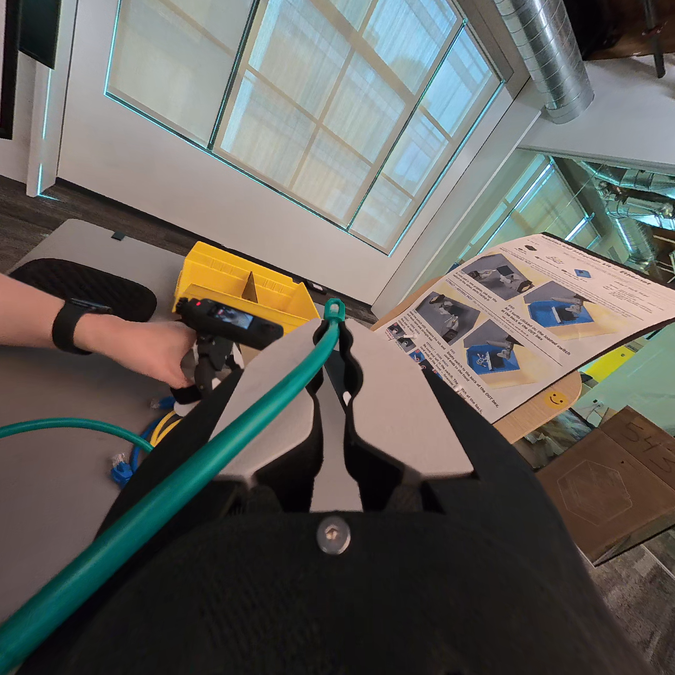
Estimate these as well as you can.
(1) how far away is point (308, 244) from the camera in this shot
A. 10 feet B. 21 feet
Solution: A
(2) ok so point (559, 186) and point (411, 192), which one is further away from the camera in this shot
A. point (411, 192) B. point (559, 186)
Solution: B
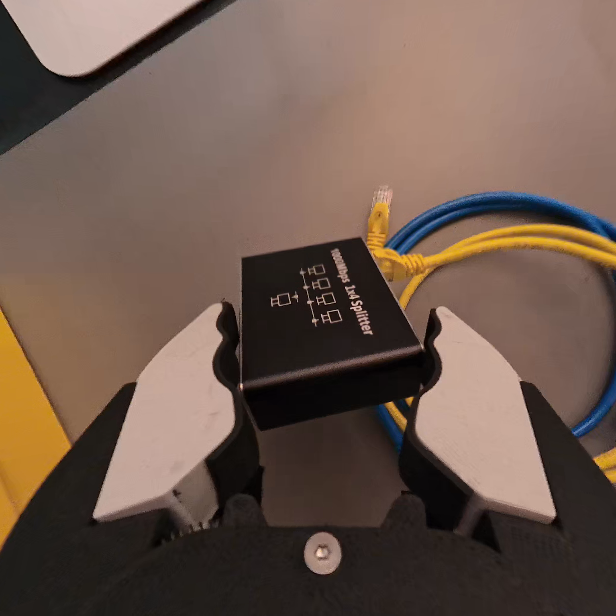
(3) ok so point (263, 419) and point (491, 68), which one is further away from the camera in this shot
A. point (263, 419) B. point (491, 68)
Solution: B
